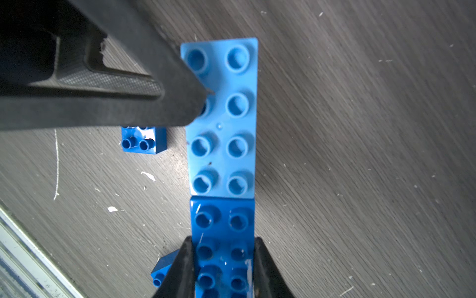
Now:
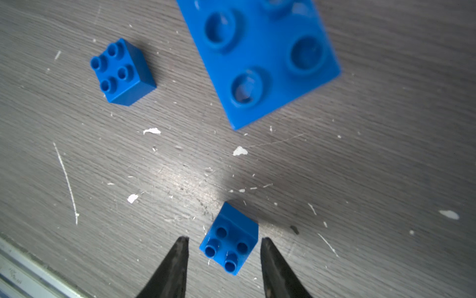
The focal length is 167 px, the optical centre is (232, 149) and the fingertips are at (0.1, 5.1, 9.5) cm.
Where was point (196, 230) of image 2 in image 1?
[153, 253]
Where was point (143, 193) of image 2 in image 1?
[122, 211]
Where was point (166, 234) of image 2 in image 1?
[129, 245]
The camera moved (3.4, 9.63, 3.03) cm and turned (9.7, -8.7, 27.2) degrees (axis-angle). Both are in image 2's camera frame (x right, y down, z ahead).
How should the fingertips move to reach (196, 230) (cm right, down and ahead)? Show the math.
In image 1: (153, 253)
Lens distortion: small
With the camera's turn undone = (153, 253) rotated by (-9.7, 8.7, -27.2) degrees = (240, 314)
Parallax in y = 314 - 230 = 84 px
Pixels from centre = 314 - 149 = 165 px
Depth = (focal length × move down - pixels from centre × move ahead) / parallax = (167 × 9.63 - 165 × 3.03) / 84 = (1608.21 - 499.95) / 84 = 1108.26 / 84 = 13.2 cm
Right of the camera ≈ -2.8 cm
Down from the camera ≈ 5.9 cm
From the fingertips = (right, down, depth) - fingertips = (-2.8, 5.9, 13.2) - (0.1, 5.1, 9.5) = (-2.9, 0.8, 3.7) cm
If I closed now, would that point be between the fingertips? no
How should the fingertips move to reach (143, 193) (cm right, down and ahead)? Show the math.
In image 1: (122, 211)
Lens distortion: small
With the camera's turn undone = (122, 211) rotated by (-9.7, 8.7, -27.2) degrees = (192, 279)
Parallax in y = 279 - 193 = 86 px
Pixels from centre = 279 - 149 = 130 px
Depth = (focal length × move down - pixels from centre × move ahead) / parallax = (167 × 9.63 - 130 × 3.03) / 86 = (1608.21 - 393.9) / 86 = 1214.31 / 86 = 14.1 cm
Right of the camera ≈ -7.4 cm
Down from the camera ≈ 3.5 cm
From the fingertips = (right, down, depth) - fingertips = (-7.4, 3.5, 14.1) - (0.1, 5.1, 9.5) = (-7.5, -1.6, 4.6) cm
If I closed now, would that point be between the fingertips? no
